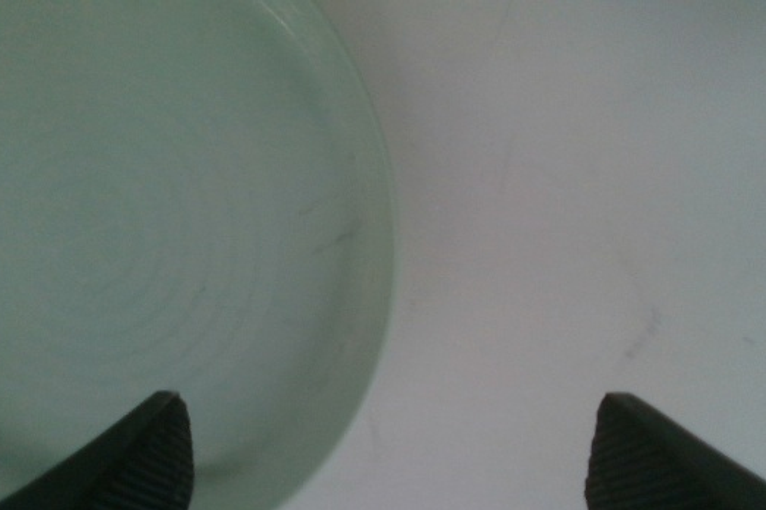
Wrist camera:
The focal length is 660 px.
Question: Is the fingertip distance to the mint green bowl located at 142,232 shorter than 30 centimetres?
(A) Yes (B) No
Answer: A

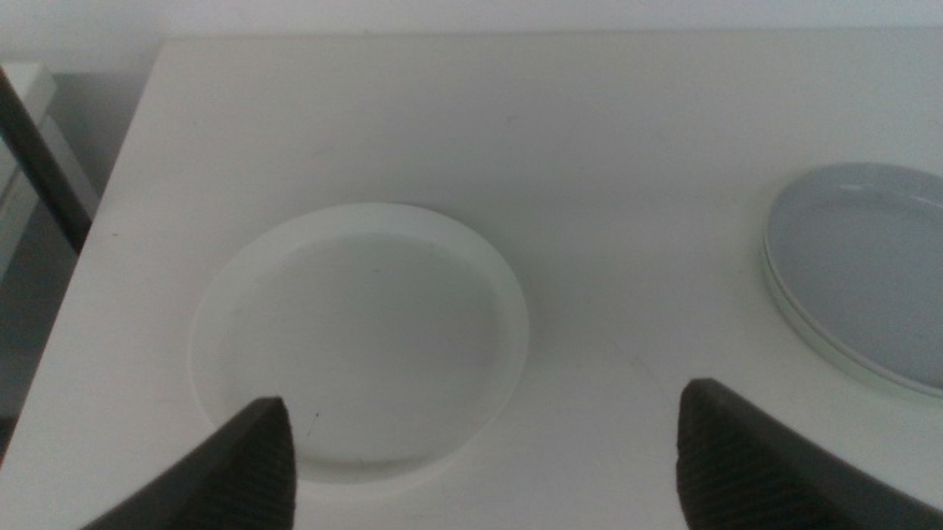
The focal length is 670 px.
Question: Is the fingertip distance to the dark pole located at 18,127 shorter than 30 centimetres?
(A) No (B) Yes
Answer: A

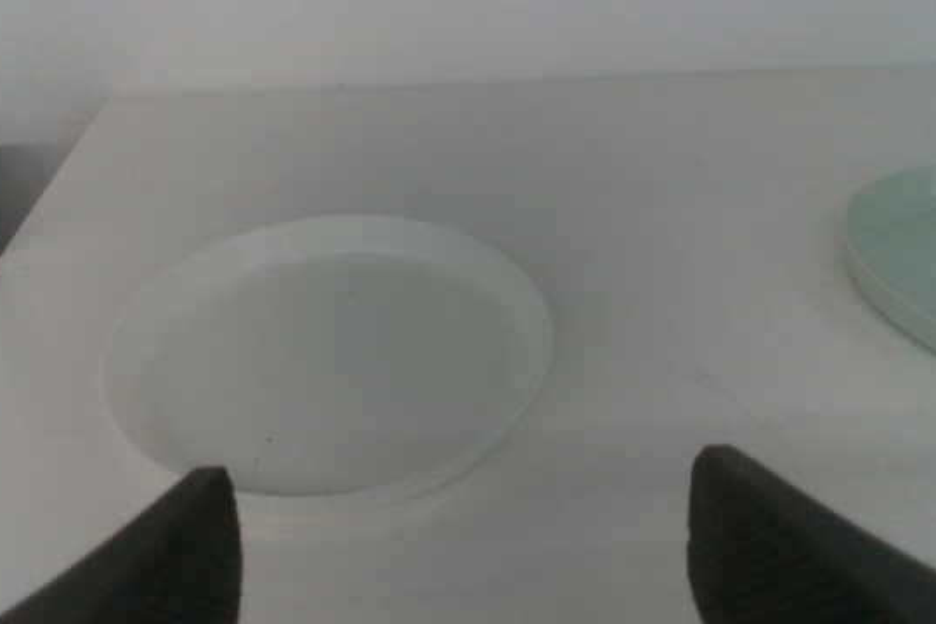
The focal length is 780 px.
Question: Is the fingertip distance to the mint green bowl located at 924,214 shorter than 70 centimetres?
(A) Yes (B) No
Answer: A

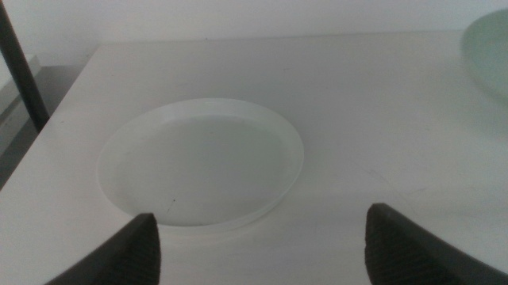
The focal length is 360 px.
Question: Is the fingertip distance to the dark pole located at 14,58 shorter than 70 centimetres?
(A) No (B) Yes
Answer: B

